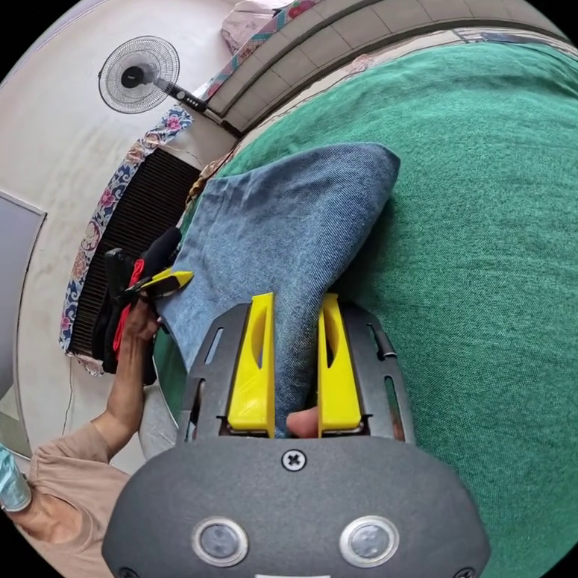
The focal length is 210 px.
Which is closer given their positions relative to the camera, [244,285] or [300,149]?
[244,285]

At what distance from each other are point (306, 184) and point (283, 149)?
0.279 metres

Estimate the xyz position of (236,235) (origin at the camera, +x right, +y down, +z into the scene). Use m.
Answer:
(-0.070, -0.072, 0.271)

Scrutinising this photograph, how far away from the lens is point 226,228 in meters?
0.296

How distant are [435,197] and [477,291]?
0.078 metres

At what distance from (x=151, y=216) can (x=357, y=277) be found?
1.334 meters

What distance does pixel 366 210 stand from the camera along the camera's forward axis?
0.130 metres

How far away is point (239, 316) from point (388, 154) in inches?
6.23

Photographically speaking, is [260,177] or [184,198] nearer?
[260,177]

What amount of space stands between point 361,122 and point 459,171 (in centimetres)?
18.2

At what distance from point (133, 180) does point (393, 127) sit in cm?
137.0

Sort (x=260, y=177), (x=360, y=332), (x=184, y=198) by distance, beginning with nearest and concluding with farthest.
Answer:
(x=360, y=332), (x=260, y=177), (x=184, y=198)

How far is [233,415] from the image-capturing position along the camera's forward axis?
60 mm

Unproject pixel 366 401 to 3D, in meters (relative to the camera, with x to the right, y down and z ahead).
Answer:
(0.026, 0.038, 0.061)

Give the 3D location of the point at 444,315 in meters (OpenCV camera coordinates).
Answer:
(0.091, 0.014, 0.101)

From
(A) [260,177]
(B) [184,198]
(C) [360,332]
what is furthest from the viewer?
(B) [184,198]

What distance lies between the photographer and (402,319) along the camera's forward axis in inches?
4.70

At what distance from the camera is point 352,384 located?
68 mm

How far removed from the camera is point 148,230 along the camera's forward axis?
107.0 centimetres

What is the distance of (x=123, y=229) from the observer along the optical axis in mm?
966

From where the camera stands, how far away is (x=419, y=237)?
0.417 ft

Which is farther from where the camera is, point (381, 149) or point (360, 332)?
point (381, 149)

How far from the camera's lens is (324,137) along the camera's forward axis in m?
0.281
